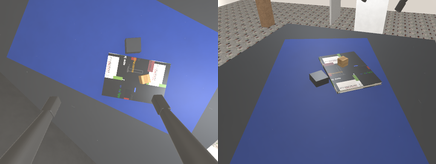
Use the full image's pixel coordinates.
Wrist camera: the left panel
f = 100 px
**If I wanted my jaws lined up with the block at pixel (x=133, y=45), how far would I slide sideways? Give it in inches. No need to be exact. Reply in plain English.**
The side-to-side move that centers the gripper on the block at pixel (x=133, y=45) is 3 in to the right.

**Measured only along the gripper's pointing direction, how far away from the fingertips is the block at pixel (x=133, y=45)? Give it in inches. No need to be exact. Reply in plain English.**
Along where the gripper points, the separation between its tips and the block at pixel (x=133, y=45) is 9 in.

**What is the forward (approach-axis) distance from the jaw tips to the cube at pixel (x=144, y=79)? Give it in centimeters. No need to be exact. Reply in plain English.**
Along the tool axis, the cube at pixel (x=144, y=79) sits beyond the tool tip by 16 cm.

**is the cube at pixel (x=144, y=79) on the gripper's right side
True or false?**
true

